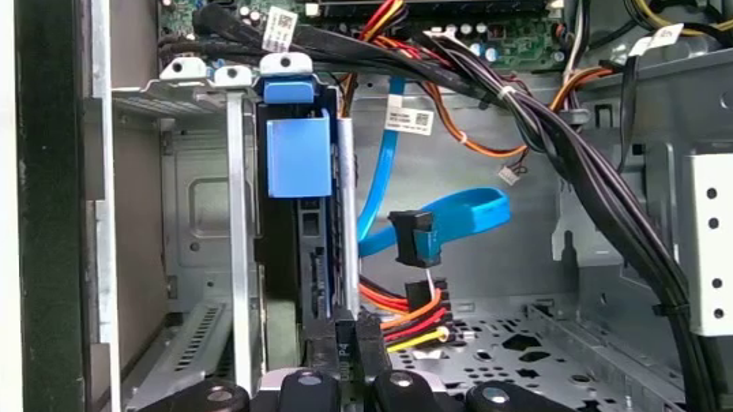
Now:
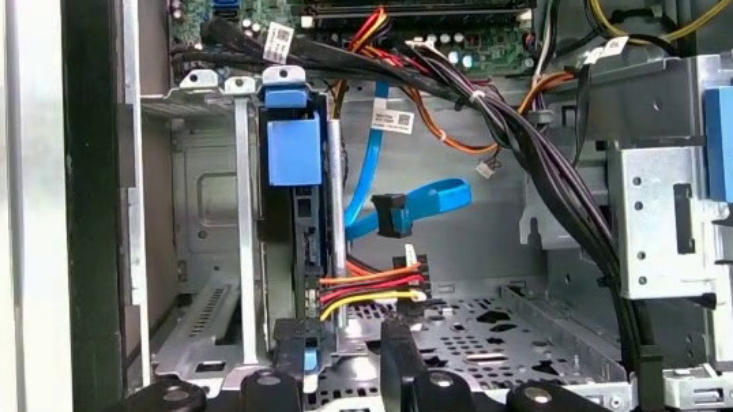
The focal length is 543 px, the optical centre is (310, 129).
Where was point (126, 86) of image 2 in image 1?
[93, 76]
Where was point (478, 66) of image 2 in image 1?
[503, 60]
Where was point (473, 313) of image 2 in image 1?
[498, 337]
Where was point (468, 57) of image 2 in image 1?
[491, 51]
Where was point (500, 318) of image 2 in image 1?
[529, 344]
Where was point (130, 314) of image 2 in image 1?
[97, 354]
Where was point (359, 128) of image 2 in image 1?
[370, 129]
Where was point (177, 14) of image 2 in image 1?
[167, 1]
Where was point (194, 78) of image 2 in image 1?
[177, 67]
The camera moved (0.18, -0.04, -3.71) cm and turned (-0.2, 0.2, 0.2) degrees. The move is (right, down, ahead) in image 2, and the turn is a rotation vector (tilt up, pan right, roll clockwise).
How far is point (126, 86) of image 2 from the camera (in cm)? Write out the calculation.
Same point in image 1: (93, 76)
Lens distortion: small
With the camera's turn undone = (93, 76) rotated by (0.2, -0.2, -0.2) degrees = (91, 75)
Parallax in x = 91 − 126 = -35 px
Pixels from centre = 91 − 310 = -219 px
Depth = (focal length × move right − pixels from centre × move ahead) / parallax = (543 × 0.18 − (-219) × (-3.71)) / (-35) = (97.74 − 812.49) / (-35) = -714.75 / (-35) = 20.4 cm
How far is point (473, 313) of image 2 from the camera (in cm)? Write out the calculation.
Same point in image 1: (498, 337)
Lens distortion: small
With the camera's turn undone = (498, 337) rotated by (0.2, -0.2, -0.2) degrees = (496, 334)
Parallax in x = 496 − 473 = 23 px
Pixels from centre = 496 − 310 = 186 px
Depth = (focal length × move right − pixels from centre × move ahead) / parallax = (543 × 0.18 − 186 × (-3.71)) / 23 = (97.74 − (-690.06)) / 23 = 787.8 / 23 = 34.3 cm
